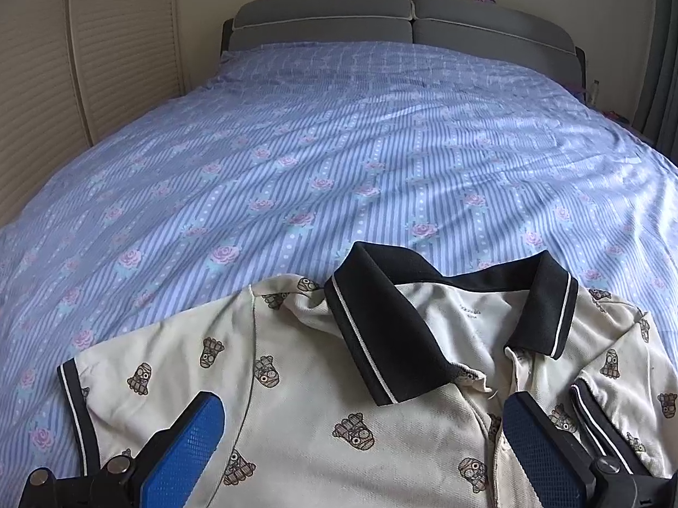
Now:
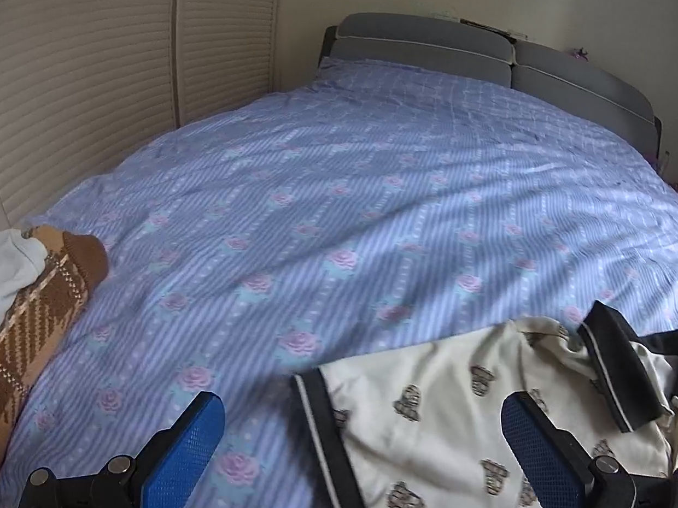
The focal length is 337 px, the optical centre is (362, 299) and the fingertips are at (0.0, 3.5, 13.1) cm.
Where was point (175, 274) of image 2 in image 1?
[28, 302]
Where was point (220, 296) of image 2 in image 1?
[50, 312]
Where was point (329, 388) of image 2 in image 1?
[78, 372]
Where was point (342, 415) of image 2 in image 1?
[85, 393]
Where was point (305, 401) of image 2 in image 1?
[66, 385]
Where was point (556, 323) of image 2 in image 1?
[298, 280]
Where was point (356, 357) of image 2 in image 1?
[100, 344]
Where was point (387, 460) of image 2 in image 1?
[114, 428]
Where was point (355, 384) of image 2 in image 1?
[97, 367]
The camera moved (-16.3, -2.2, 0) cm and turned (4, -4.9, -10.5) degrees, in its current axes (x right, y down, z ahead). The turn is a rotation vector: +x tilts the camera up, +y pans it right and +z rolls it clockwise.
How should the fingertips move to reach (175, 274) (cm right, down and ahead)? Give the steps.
Match in image 1: (28, 302)
Lens distortion: too large to triangulate
Depth ≈ 24.5 cm
Right of the camera ≈ -15.3 cm
Down from the camera ≈ -2.1 cm
Offset = (right, down, depth) − fingertips = (-15.3, -2.1, 24.5) − (0.0, 3.5, 13.1) = (-15.3, -5.6, 11.4) cm
Between the fingers? no
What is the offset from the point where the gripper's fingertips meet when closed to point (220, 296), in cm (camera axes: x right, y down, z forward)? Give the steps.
Match in image 1: (50, 312)
Lens distortion: too large to triangulate
Depth ≈ 23.3 cm
Right of the camera ≈ -10.4 cm
Down from the camera ≈ -0.2 cm
Offset = (right, down, depth) − fingertips = (-10.4, -0.2, 23.3) − (0.0, 3.5, 13.1) = (-10.4, -3.7, 10.2) cm
Between the fingers? no
